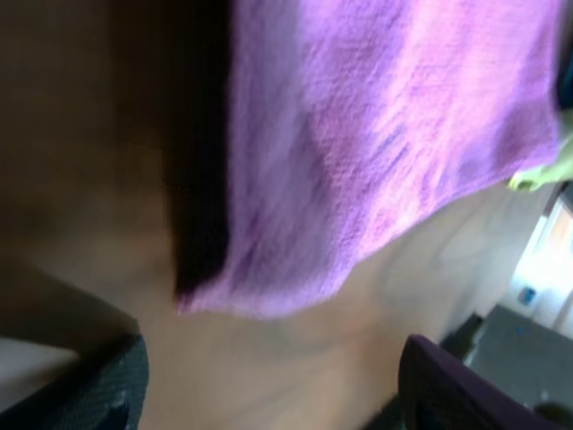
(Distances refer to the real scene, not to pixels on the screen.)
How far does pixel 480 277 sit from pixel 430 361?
0.463 m

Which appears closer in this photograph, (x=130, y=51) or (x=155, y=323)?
(x=130, y=51)

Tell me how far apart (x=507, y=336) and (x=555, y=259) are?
0.745 metres

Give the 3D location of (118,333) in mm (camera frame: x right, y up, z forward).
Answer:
(-40, -29, 91)

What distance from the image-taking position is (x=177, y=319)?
104 mm

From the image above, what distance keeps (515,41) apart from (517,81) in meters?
0.033

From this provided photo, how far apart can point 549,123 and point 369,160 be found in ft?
0.646

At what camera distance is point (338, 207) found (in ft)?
0.358

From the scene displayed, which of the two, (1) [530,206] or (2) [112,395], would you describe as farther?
(1) [530,206]

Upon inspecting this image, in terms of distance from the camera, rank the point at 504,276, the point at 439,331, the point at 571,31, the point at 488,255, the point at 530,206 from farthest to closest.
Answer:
the point at 504,276 → the point at 530,206 → the point at 488,255 → the point at 439,331 → the point at 571,31

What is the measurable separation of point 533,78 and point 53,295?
0.928 ft

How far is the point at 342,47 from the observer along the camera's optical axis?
0.100 metres

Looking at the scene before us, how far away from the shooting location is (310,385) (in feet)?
0.648

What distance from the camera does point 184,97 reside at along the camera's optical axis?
0.081 metres

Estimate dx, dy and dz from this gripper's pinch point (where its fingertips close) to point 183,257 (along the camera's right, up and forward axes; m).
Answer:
(-0.021, 0.023, 0.003)

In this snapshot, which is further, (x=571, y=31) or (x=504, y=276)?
(x=504, y=276)

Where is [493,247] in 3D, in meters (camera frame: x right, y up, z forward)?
(0.252, -0.040, 0.483)

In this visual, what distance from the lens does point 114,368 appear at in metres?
0.076

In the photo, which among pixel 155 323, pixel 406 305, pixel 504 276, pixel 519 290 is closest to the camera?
pixel 155 323

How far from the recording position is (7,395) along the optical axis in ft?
0.246

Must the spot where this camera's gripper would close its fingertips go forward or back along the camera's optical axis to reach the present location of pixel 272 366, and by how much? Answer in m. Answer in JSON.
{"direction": "forward", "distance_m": 0.062}

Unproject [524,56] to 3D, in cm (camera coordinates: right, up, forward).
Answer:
(14.3, 9.5, 23.8)

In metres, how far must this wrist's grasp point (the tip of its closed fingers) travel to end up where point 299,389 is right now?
0.107

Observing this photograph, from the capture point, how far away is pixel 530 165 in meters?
0.239

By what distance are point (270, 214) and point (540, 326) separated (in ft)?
11.137

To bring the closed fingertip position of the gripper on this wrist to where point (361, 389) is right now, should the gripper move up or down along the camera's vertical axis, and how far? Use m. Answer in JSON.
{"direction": "down", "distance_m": 0.088}

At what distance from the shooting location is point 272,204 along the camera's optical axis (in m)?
0.089
